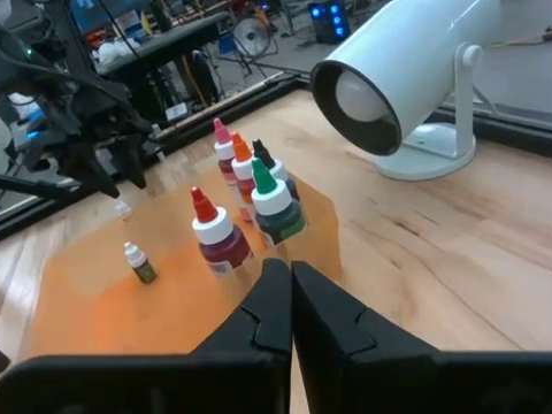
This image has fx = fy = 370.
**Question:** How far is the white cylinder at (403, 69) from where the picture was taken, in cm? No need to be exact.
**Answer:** around 31cm

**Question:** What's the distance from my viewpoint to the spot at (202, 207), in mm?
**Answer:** around 260mm

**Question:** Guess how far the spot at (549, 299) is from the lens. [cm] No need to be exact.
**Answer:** around 25cm

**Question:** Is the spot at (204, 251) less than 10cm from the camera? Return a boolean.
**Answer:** false

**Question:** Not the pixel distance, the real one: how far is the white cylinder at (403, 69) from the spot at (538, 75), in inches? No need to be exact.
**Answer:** around 101in

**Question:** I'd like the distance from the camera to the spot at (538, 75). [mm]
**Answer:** around 2298mm

